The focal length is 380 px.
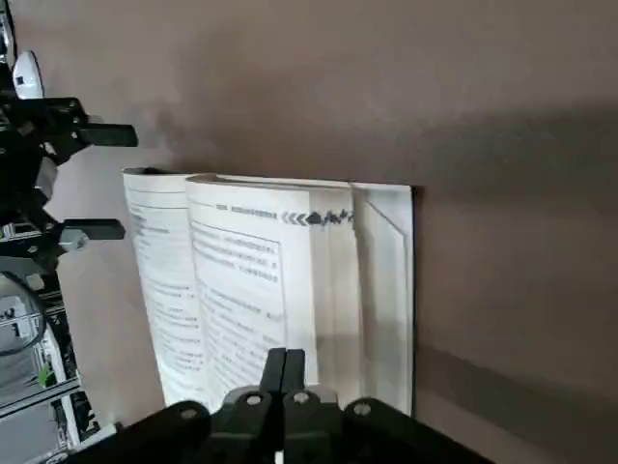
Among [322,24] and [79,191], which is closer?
[322,24]

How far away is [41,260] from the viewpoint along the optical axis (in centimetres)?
26.7

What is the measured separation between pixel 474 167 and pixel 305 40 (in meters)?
0.105

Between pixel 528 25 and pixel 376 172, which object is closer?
pixel 528 25

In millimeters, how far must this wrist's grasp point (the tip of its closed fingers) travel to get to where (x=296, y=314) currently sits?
23

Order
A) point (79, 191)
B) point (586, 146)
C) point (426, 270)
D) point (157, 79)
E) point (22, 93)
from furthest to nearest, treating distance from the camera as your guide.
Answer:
point (22, 93) > point (79, 191) > point (157, 79) > point (426, 270) > point (586, 146)

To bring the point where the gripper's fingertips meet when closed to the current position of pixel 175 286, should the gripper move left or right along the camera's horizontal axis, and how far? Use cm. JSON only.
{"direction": "left", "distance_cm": 9.6}

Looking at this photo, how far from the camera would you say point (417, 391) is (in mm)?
169

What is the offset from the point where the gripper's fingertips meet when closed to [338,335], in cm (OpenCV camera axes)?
(2.1, -0.9, 1.1)

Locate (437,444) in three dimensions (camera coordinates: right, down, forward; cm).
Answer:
(3.0, 5.0, 8.7)

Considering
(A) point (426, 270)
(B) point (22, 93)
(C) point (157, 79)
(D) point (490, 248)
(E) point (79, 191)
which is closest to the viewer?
(D) point (490, 248)

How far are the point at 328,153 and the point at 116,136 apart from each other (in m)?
0.231

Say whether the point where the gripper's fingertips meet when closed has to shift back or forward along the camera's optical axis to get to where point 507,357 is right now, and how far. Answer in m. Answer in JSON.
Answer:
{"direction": "back", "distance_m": 0.021}

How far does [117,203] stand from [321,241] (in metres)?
0.415

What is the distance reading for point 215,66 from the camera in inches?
9.63

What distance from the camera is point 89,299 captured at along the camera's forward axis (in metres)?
0.805

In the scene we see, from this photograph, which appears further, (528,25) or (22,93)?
(22,93)

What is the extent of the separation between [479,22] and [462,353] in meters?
0.120

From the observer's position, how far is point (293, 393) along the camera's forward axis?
0.111 metres

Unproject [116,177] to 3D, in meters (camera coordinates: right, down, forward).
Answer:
(-0.242, -0.070, 0.464)

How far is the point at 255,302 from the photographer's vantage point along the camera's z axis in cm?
19.1

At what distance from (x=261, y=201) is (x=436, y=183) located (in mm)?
76

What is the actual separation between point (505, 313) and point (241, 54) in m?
0.195

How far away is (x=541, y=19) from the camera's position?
108mm

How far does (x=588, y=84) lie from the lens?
103 millimetres

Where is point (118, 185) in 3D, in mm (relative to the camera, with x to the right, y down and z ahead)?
(-241, -61, 467)

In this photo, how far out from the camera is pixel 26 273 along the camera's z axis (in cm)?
27.0
